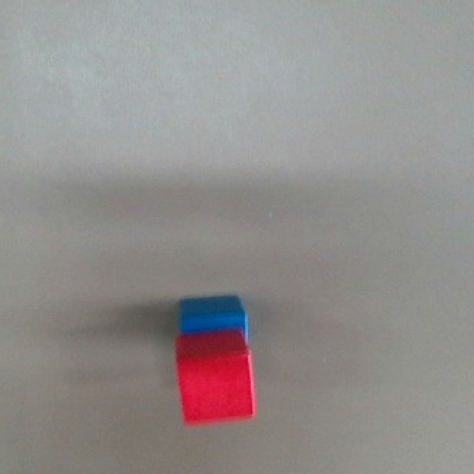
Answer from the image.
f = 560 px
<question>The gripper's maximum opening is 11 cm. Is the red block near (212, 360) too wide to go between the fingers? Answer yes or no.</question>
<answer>no</answer>
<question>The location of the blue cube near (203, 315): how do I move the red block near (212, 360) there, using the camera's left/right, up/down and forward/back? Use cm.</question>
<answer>left 0, up 3, forward 5</answer>
